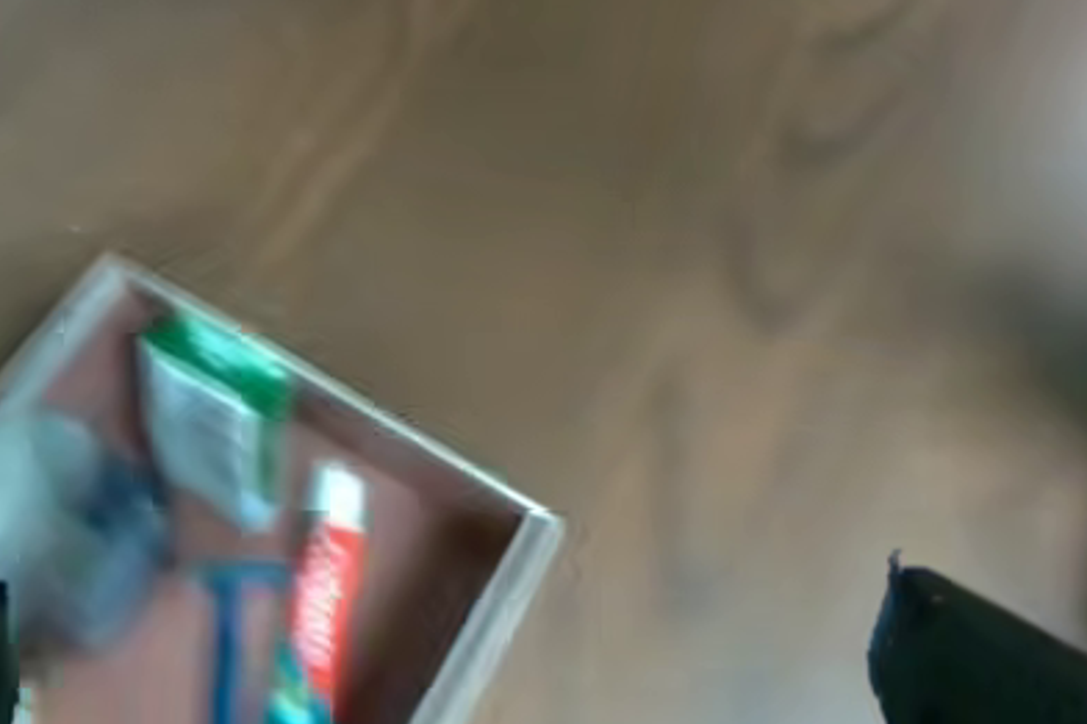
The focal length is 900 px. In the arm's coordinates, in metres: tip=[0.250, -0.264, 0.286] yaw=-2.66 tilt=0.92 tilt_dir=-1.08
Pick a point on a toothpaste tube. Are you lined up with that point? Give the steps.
Toothpaste tube: at (317, 658)
Where the gripper would land if lowered straight down: (424, 707)
Gap right in the picture ~ -0.043 m
Gap up in the picture ~ 0.020 m
Picture right, in the arm's axes = (cos(yaw), sin(yaw)) = (cos(-2.66), sin(-2.66)) = (-0.886, -0.463)
Picture up, in the arm's axes = (-sin(yaw), cos(yaw)) = (0.463, -0.886)
Move = gap right * picture right + gap up * picture up = -0.043 * (-0.886, -0.463) + 0.020 * (0.463, -0.886) = (0.047, 0.002) m
Target = tip + move = (0.250, -0.264) + (0.047, 0.002) = (0.297, -0.262) m
Distance to move = sqrt(0.047**2 + 0.002**2) = 0.047 m
Lined up (within 0.02 m)? 0.047 >= 0.02, so no
